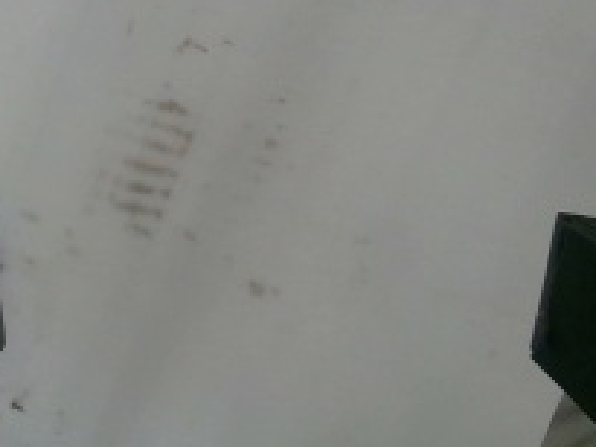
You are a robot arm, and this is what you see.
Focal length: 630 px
Input: what is distance of the spot at pixel (1, 65) to the camera
Output: approximately 317 mm
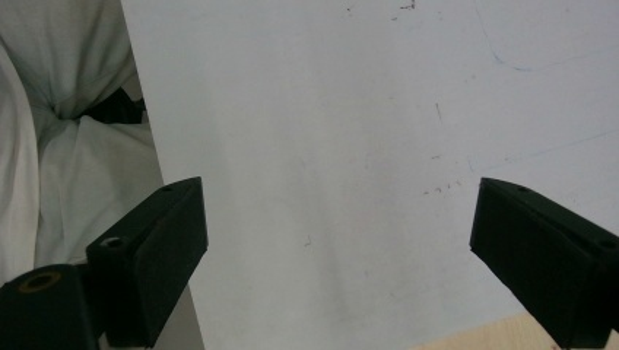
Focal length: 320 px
Input: what is distance of the spot at pixel (132, 178) to the camera
Output: approximately 371 mm
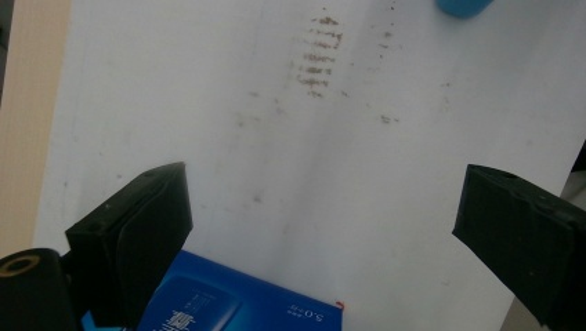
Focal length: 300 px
Input: what is distance of the spot at pixel (221, 104) to the camera
Output: approximately 296 mm
